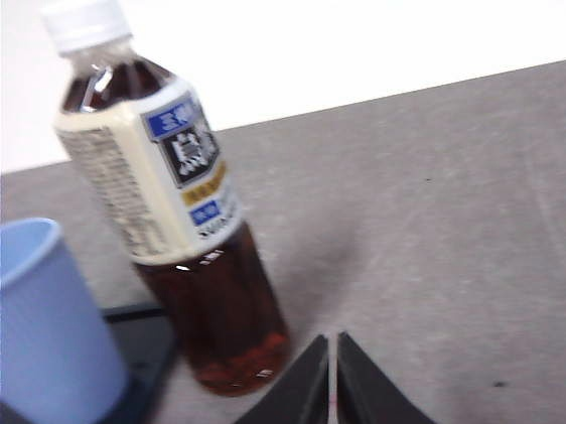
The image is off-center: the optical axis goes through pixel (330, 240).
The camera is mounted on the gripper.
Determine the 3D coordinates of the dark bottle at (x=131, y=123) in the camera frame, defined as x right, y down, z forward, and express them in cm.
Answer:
(-8.3, -4.9, 19.0)
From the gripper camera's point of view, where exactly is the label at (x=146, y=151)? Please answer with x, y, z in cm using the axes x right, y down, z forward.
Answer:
(-7.9, -3.8, 19.6)
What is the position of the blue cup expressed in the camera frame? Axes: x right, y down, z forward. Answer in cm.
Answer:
(-14.2, 7.2, 24.4)
